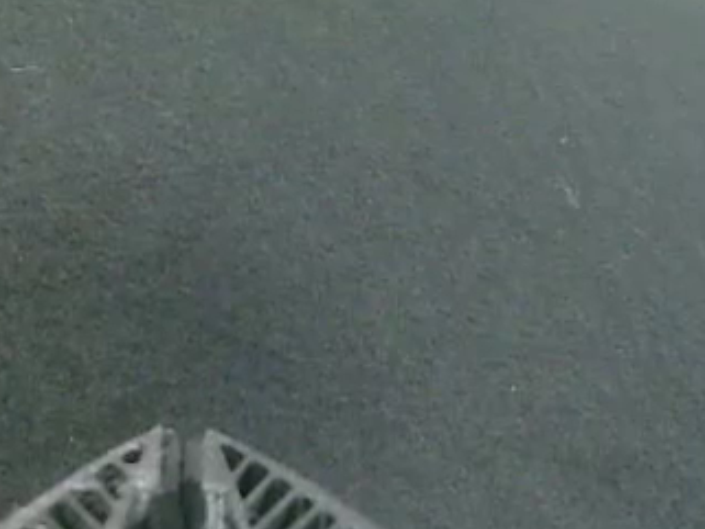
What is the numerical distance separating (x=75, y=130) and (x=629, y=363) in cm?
17.7

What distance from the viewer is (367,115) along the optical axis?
13.44 inches

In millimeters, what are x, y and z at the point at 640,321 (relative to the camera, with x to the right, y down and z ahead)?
(87, 17, 314)

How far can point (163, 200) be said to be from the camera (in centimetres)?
28.4

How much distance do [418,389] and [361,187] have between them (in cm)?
7.7

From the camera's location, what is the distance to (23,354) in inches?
9.26

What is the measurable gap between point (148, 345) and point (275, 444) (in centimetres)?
4.1

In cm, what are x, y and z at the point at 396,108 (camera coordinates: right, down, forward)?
(1.5, -5.4, 35.0)

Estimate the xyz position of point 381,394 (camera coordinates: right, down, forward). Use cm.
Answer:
(0.7, 3.4, 26.2)

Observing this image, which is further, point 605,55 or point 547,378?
point 605,55

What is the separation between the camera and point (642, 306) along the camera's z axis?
0.32 metres

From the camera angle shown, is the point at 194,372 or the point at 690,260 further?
the point at 690,260

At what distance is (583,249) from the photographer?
0.33 metres

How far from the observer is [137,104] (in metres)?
0.31

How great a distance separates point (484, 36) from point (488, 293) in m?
0.14

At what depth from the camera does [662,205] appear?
1.177 feet

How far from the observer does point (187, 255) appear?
273 millimetres

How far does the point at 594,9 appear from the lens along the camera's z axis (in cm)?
43.6

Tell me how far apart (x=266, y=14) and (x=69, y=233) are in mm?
136

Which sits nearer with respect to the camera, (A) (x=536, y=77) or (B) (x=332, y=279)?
(B) (x=332, y=279)
